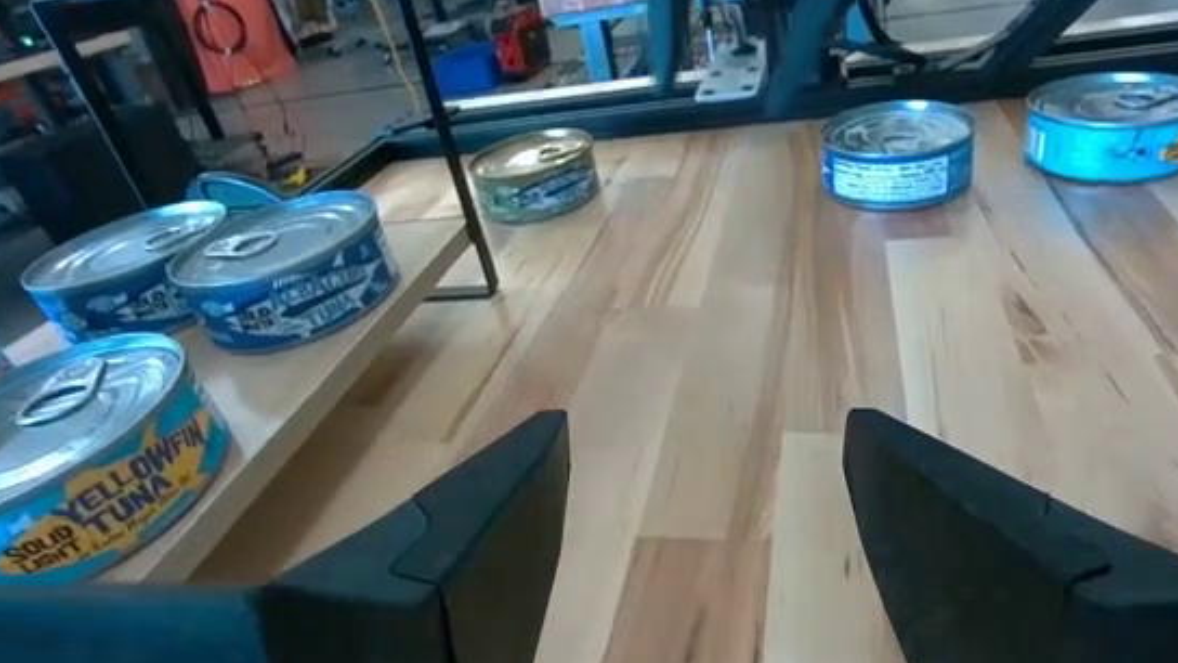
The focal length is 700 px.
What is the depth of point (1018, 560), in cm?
6.5
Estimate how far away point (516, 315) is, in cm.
36.3
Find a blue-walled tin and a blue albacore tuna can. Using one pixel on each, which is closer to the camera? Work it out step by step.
Blue-walled tin: pixel (895, 144), depth ≈ 38.6 cm
Blue albacore tuna can: pixel (289, 271), depth ≈ 27.0 cm
Depths: 27.0 < 38.6
Closer: blue albacore tuna can
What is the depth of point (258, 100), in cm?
447.3
